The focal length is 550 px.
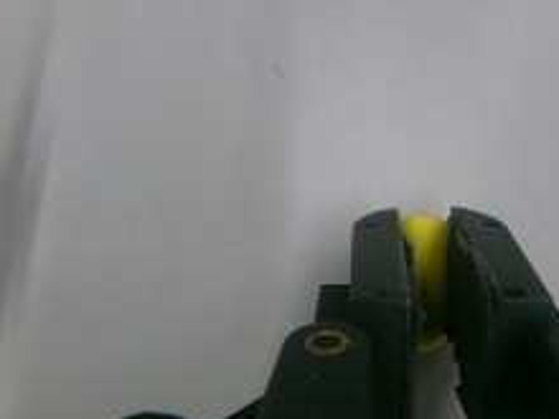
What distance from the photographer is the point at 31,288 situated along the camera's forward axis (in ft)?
0.407

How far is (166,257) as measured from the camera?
0.122m

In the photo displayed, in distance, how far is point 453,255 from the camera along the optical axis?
8.8cm

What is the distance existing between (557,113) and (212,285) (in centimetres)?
8.6

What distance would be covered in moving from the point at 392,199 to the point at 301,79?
1.40 inches

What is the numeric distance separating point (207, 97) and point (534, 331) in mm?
91

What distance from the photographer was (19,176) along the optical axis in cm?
13.2

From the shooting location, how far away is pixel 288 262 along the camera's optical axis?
118 millimetres

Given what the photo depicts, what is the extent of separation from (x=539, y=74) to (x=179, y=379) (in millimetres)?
104

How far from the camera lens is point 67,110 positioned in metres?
0.135

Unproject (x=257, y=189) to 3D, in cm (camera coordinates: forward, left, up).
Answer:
(12.3, 0.4, 0.4)

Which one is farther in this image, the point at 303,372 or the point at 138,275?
the point at 138,275

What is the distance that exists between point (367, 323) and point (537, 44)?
0.296 feet

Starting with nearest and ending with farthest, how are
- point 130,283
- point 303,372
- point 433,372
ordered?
point 303,372 < point 433,372 < point 130,283

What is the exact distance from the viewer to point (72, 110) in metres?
0.135

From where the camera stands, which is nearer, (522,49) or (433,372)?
(433,372)

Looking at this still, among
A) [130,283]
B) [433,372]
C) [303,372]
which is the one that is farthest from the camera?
[130,283]

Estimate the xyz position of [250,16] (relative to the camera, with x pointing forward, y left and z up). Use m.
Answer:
(0.136, 0.006, 0.046)

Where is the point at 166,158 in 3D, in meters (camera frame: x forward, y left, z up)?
(0.128, 0.024, 0.011)

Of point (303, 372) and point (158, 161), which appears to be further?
point (158, 161)

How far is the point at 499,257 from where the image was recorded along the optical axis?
3.03 inches

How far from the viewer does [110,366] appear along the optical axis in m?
0.117
